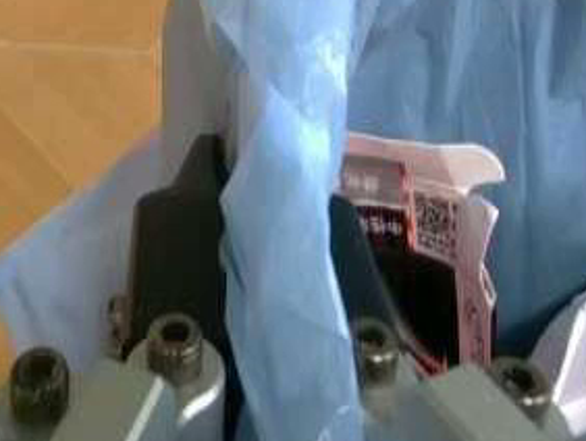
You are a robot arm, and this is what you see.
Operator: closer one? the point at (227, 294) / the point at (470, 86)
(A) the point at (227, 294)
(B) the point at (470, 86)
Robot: (A)
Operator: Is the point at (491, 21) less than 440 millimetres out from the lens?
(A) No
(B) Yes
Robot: (B)
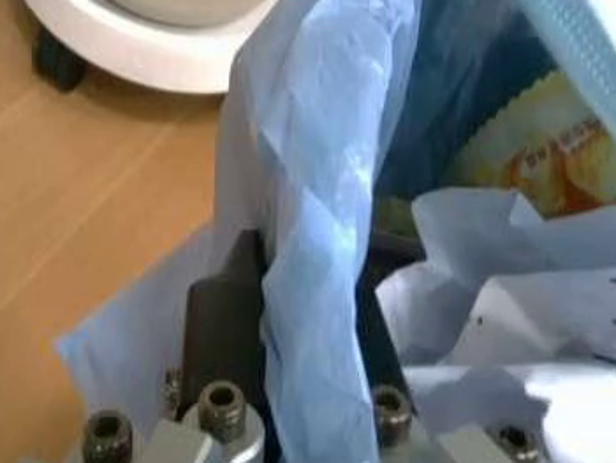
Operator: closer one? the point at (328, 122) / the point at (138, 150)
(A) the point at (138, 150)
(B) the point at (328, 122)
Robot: (B)
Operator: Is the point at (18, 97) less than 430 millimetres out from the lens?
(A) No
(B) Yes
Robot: (A)
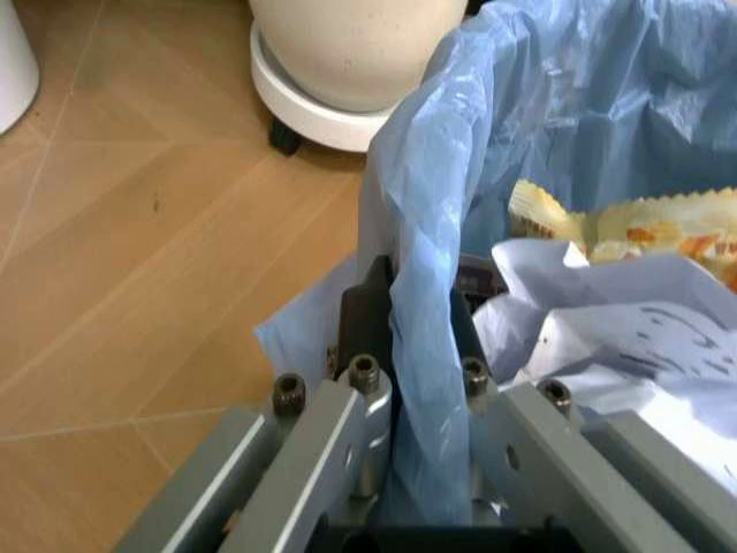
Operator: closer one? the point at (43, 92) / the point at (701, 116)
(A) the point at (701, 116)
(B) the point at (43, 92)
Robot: (A)
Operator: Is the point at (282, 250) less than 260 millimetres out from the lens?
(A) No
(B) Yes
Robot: (A)
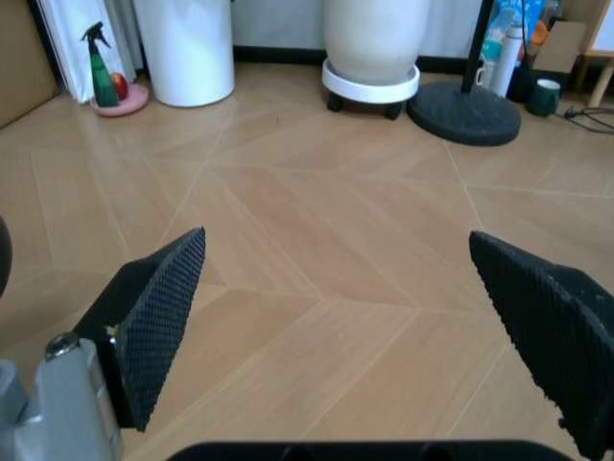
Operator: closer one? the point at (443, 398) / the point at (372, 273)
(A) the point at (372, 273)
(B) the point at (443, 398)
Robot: (B)
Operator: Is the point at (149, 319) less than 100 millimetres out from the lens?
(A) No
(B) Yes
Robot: (B)
